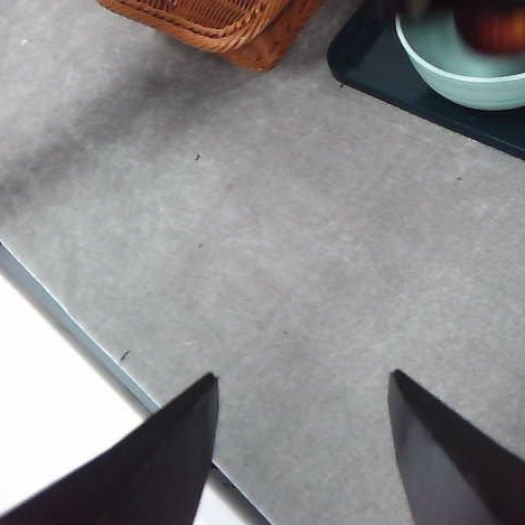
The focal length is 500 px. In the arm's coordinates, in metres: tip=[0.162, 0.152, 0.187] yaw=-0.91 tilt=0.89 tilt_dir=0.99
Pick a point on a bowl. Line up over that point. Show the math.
Bowl: pixel (516, 78)
Where the gripper would land: (419, 458)
Offset right in the image ~ 0.077 m
Offset up in the image ~ 0.178 m
Image right, in the arm's axes = (cos(yaw), sin(yaw)) = (cos(-0.91), sin(-0.91)) = (0.614, -0.790)
Image up, in the arm's axes = (-sin(yaw), cos(yaw)) = (0.790, 0.614)
Move = offset right * image right + offset up * image up = 0.077 * (0.614, -0.790) + 0.178 * (0.790, 0.614) = (0.188, 0.048) m
New position = tip + move = (0.162, 0.152) + (0.188, 0.048) = (0.350, 0.200) m
Length of the move = sqrt(0.188**2 + 0.048**2) = 0.194 m
Lined up to begin with (within 0.02 m)? 0.194 >= 0.02, so no
